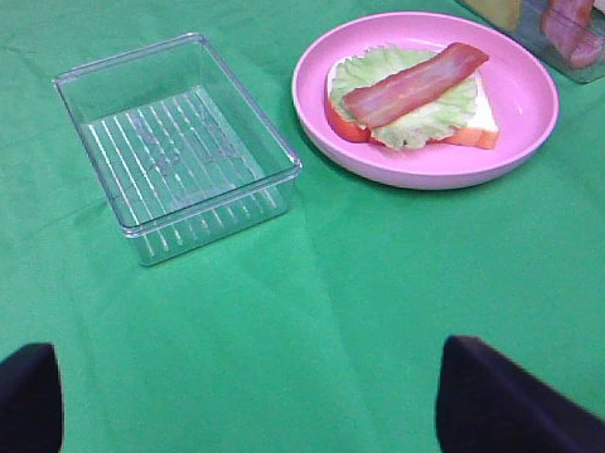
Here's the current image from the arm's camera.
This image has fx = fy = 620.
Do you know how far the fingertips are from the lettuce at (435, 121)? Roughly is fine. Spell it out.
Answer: sixteen inches
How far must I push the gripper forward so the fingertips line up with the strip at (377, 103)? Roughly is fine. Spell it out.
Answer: sixteen inches
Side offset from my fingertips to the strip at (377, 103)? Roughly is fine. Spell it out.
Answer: right: four inches
